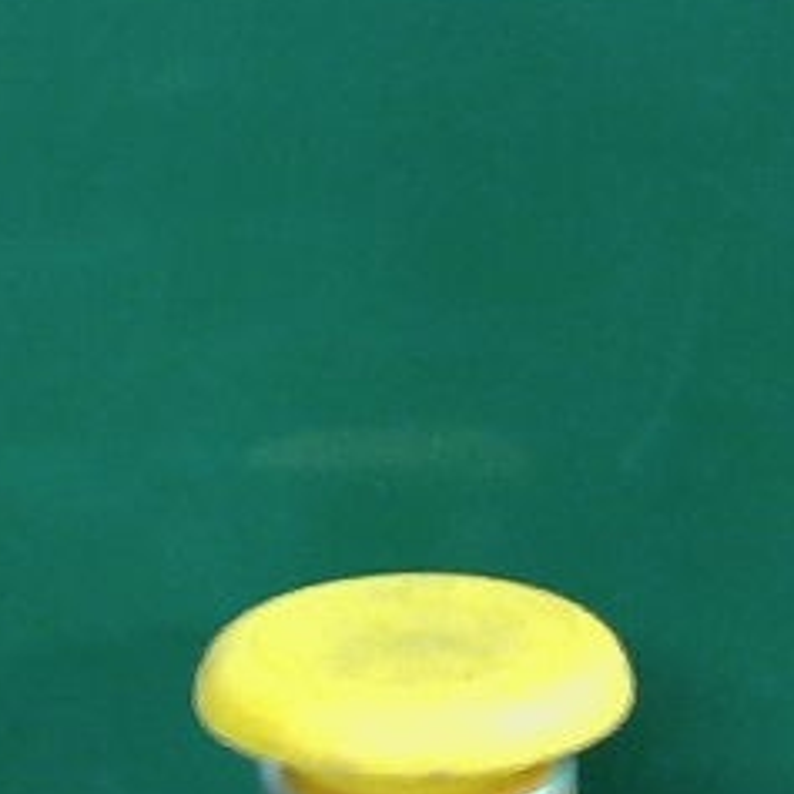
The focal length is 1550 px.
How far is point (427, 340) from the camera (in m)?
0.171
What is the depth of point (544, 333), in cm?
17.1
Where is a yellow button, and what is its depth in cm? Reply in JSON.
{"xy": [407, 695], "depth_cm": 14.2}
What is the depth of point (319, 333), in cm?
17.1
